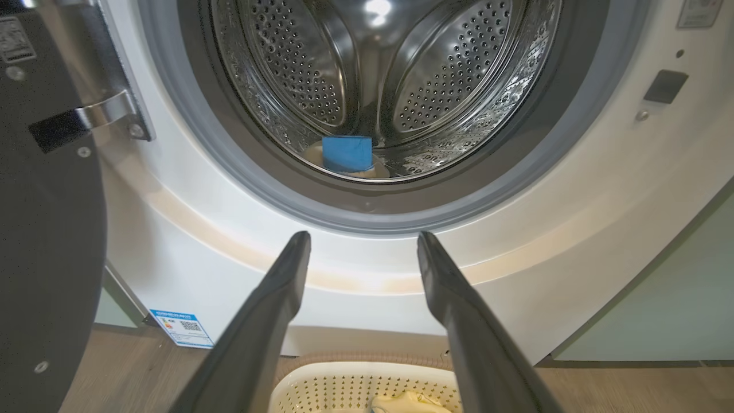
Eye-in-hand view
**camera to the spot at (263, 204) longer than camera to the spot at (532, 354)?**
nope

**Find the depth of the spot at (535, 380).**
5.4 centimeters

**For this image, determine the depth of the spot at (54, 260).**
17.3 centimeters

